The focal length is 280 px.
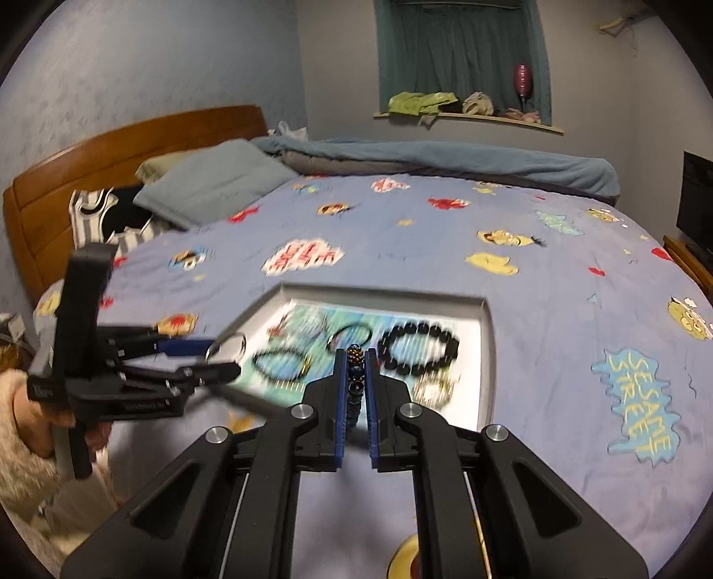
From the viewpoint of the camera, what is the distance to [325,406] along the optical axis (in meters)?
0.084

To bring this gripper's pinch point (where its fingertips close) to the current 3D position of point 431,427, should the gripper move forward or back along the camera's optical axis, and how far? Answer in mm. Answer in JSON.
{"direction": "back", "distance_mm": 60}

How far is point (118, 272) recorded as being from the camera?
0.590m

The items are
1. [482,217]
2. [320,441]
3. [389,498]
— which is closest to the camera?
[320,441]

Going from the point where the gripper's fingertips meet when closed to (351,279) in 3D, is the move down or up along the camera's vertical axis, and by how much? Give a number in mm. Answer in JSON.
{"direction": "up", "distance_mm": 57}

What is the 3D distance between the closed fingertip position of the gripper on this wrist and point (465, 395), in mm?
154

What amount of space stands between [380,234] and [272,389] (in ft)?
1.407

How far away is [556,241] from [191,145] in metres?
1.638

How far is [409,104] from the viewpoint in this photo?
181.0 cm

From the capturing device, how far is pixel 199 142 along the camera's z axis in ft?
3.889

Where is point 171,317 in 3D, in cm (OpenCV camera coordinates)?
(-32.0, 4.5, 40.7)

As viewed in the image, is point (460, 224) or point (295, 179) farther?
point (295, 179)

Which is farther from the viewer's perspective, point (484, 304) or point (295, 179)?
point (295, 179)

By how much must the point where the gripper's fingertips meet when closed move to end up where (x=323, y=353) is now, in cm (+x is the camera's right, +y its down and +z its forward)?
(-3.5, 3.3, 17.9)

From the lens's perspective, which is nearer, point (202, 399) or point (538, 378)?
point (538, 378)

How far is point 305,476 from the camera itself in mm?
186

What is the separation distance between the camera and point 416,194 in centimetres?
85.6

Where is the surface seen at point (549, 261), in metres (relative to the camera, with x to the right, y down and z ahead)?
(0.371, -0.058, 0.418)

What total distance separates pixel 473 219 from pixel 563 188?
0.640 metres

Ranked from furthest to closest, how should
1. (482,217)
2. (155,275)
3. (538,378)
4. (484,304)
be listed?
(482,217), (155,275), (484,304), (538,378)

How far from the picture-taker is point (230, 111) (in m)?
1.336

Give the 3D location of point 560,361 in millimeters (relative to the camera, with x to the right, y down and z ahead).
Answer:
(231, 77, 233)

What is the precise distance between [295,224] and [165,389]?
2.113 ft

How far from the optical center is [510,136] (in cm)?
166.7

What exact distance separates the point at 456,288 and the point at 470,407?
0.209 m

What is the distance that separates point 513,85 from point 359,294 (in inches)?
113.93

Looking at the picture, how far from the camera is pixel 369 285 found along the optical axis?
0.427 m
